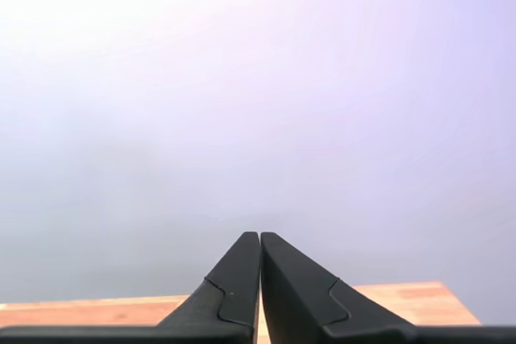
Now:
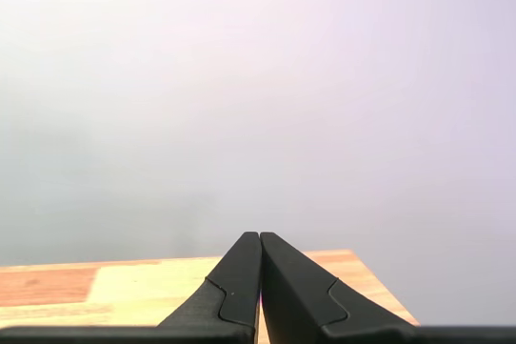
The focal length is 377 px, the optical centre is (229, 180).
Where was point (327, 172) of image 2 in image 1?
[406, 186]
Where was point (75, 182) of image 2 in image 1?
[152, 207]
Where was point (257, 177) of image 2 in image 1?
[331, 195]
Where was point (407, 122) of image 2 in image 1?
[499, 128]
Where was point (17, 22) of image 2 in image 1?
[97, 63]
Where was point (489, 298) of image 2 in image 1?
out of view
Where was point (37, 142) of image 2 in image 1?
[117, 171]
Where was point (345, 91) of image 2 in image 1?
[423, 100]
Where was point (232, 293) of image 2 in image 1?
on the gripper
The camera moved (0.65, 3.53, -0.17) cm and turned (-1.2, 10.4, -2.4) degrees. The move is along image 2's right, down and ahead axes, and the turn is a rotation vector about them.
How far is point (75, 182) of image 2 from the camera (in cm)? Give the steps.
In image 1: (152, 207)
Lens distortion: small
Corrected for the turn = (152, 207) rotated by (1.2, -10.4, 2.4) degrees = (76, 195)
Disparity in y = 195 − 182 = 13 px
Pixels from centre = 195 − 180 = 15 px
Depth = (focal length × move down − pixels from centre × move ahead) / disparity = (377 × 3.53 − 15 × (-0.17)) / 13 = (1330.81 − (-2.55)) / 13 = 1333.36 / 13 = 102.6 cm
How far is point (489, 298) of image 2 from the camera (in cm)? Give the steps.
In image 1: out of view, so can't triangulate
Estimated depth ≈ 125.8 cm
